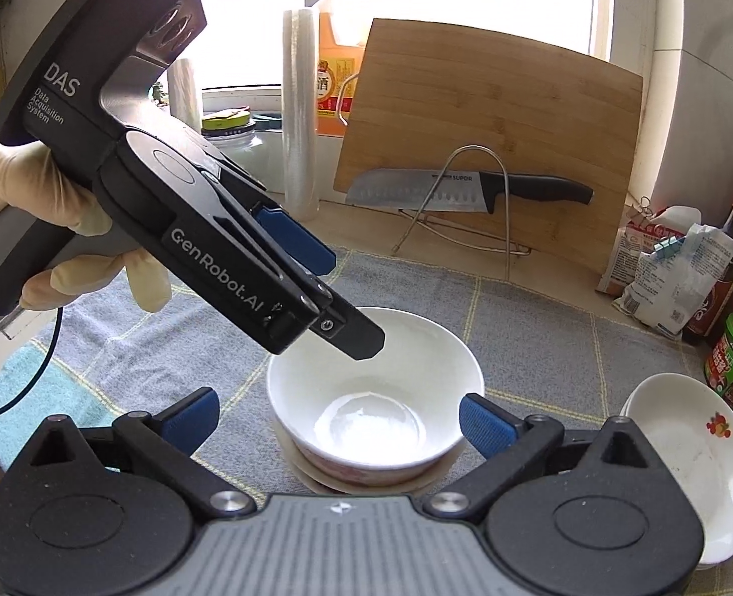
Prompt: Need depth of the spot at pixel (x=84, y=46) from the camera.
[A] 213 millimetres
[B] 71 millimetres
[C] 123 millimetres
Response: B

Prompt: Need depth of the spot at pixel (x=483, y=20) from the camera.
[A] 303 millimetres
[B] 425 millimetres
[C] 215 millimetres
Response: B

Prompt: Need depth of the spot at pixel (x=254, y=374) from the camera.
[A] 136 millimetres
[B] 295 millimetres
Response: B

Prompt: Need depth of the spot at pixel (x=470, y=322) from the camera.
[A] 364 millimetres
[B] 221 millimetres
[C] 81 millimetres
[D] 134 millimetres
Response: A

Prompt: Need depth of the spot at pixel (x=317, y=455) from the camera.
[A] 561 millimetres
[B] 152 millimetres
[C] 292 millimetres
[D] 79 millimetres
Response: B

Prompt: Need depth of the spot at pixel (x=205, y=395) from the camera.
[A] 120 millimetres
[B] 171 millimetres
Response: A

